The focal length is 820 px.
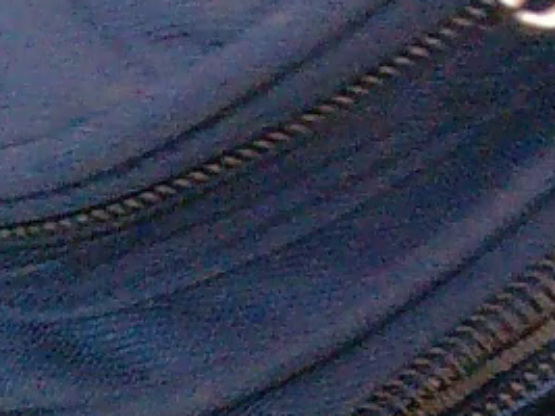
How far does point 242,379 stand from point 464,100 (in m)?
0.039

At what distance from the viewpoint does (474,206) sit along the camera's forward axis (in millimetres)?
88

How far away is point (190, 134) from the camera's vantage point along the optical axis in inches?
3.46

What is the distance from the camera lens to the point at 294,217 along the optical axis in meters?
0.092

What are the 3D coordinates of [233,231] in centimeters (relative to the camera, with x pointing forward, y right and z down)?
(9.2, -0.5, 0.3)

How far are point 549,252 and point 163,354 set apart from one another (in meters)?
0.045

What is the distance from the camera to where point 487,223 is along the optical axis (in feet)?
0.283

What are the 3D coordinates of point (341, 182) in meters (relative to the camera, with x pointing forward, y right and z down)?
(0.090, 0.007, -0.003)

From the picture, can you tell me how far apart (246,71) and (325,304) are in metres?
0.026

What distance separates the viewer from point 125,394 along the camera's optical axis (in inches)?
3.70

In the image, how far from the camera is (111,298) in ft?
0.311

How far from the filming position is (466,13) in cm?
8.5

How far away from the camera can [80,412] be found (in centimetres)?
9.6

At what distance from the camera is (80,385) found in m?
0.097

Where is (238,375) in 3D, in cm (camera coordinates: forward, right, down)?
(9.0, -0.4, 1.9)

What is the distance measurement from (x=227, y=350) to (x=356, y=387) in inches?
0.60
